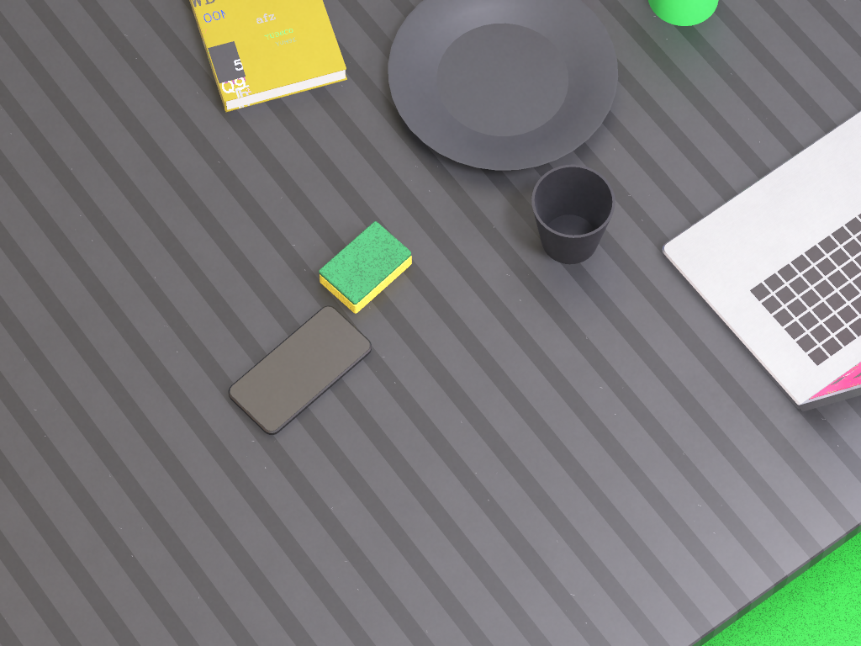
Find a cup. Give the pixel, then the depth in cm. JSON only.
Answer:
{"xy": [572, 211], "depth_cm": 286.8}

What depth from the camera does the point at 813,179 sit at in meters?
2.883

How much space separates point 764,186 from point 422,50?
41.2cm

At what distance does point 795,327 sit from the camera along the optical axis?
2.802m

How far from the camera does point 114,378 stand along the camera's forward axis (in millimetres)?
2791

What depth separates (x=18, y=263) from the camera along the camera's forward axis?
2851 millimetres

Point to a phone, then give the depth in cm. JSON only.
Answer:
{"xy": [299, 370], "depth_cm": 278.6}

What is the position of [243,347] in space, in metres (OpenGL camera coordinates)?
(-0.199, -0.026, -2.807)

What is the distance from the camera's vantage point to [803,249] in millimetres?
2845

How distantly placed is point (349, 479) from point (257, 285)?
24.7cm

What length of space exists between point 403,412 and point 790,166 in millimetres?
512

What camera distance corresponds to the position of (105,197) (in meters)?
2.887

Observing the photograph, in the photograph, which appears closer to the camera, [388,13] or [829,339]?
[829,339]

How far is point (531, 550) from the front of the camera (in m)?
2.705

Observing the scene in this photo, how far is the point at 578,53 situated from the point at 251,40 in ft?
1.200

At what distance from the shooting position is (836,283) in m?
2.826

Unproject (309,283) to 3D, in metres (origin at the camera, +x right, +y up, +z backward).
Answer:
(-0.130, 0.042, -2.840)

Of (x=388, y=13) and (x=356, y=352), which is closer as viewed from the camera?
(x=356, y=352)
